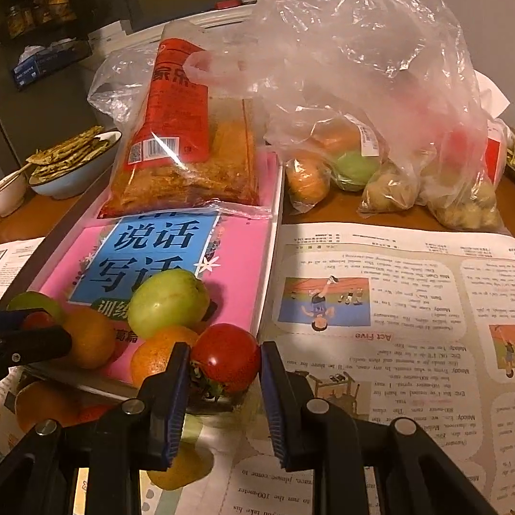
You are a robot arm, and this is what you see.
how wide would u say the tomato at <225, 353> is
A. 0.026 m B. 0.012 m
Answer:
A
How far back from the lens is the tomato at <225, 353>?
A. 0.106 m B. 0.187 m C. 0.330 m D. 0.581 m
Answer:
A
